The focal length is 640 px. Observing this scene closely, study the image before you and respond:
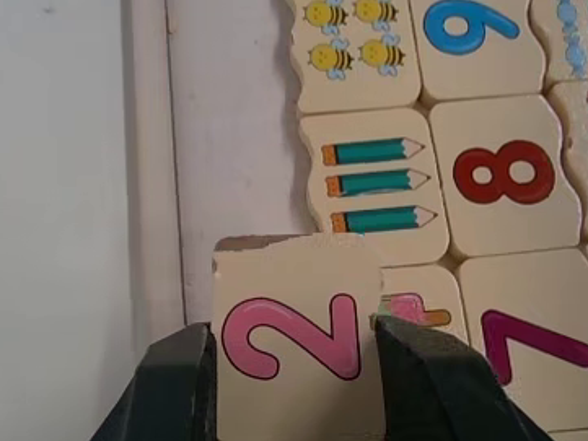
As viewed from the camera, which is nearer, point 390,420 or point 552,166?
point 390,420

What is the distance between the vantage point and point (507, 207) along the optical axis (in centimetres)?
13.8

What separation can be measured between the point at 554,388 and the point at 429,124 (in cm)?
6.0

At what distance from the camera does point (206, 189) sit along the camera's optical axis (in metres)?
0.14

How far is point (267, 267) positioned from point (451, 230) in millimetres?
51

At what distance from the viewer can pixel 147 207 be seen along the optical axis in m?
0.14

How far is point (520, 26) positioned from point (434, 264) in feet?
0.20

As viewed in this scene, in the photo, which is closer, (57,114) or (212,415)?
(212,415)

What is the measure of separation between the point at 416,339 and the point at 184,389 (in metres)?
0.03

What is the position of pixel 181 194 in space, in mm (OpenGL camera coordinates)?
(-25, 6, -140)

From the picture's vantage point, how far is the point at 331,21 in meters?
0.15

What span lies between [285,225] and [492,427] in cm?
7.5

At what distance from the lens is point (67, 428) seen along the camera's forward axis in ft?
0.41

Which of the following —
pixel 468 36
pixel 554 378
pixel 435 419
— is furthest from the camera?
pixel 468 36

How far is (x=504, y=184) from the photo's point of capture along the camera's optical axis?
14.0 centimetres

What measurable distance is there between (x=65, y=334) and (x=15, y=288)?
0.01 meters

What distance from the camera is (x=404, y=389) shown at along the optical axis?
8.5 cm

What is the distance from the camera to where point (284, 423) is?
90 millimetres

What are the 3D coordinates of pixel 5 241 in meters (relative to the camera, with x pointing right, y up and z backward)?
(-0.063, -0.005, -0.136)

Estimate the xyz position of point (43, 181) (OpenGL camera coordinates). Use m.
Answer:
(-0.056, 0.009, -0.141)

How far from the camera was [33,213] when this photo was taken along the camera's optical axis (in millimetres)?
139

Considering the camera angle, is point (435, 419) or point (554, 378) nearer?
point (435, 419)

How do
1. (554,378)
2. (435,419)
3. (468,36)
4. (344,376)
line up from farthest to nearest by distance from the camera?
(468,36) → (554,378) → (344,376) → (435,419)
